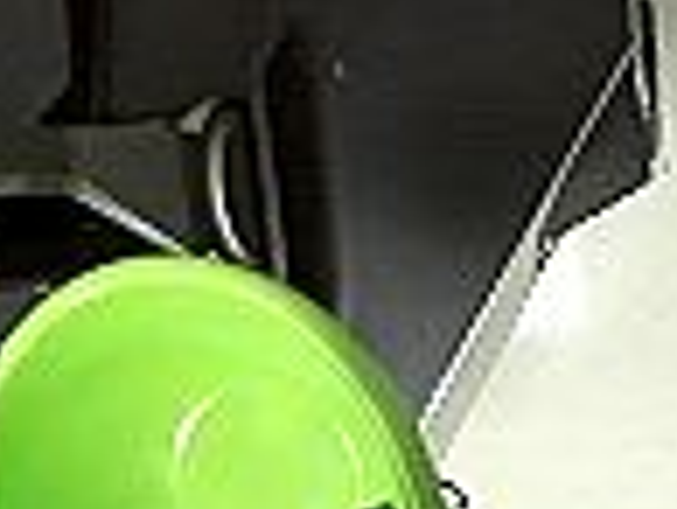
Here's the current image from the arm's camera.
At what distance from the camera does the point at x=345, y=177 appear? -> Approx. 420 mm
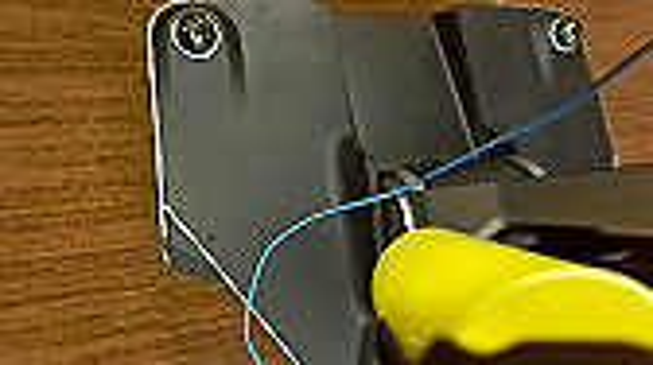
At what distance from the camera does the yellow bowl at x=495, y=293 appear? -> Approx. 155 mm
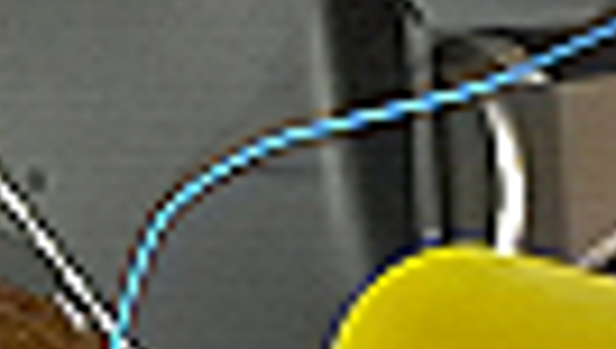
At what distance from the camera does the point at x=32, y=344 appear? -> Approx. 668 mm
